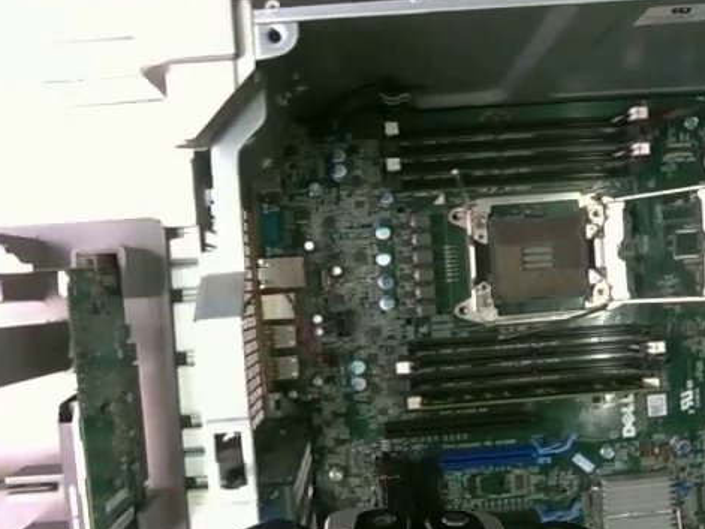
The picture puts the point at column 252, row 41 at a depth of 8 inches.
The depth of the point at column 464, row 204 is 14 inches.
distance from the point at column 530, row 474 to the point at column 464, row 204 is roughly 7 inches
The picture puts the point at column 421, row 143 at a depth of 14 inches.
The estimated depth of the point at column 530, row 474 from the camera is 14 inches.
The point at column 89, row 327 sits 12 inches from the camera.
The point at column 591, row 69 is at a depth of 12 inches.
